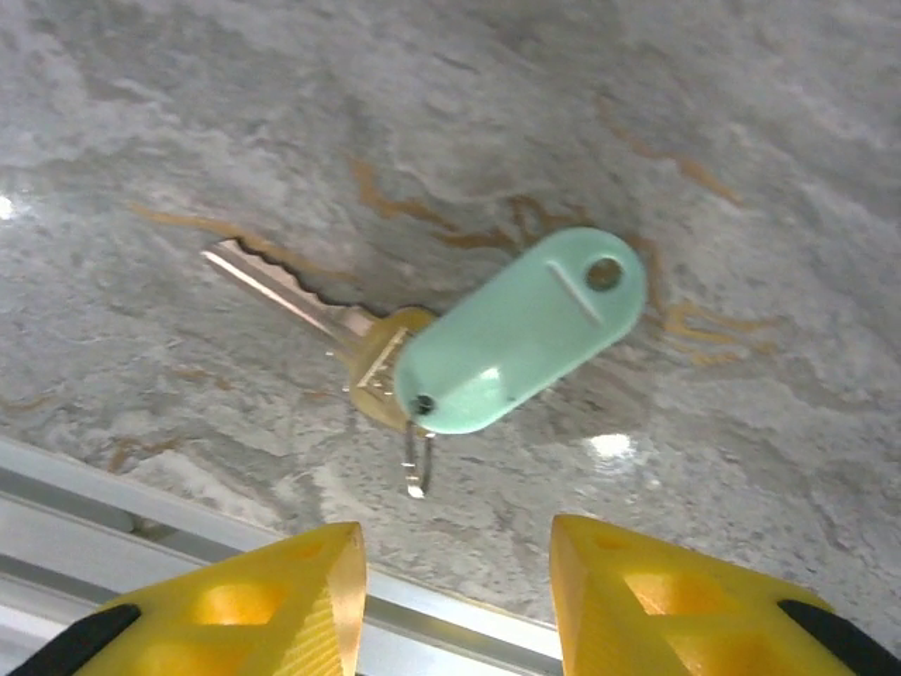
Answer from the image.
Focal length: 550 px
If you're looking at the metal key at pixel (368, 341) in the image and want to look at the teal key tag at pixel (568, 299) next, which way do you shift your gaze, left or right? right
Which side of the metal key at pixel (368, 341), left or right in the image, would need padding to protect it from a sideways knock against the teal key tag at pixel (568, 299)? right
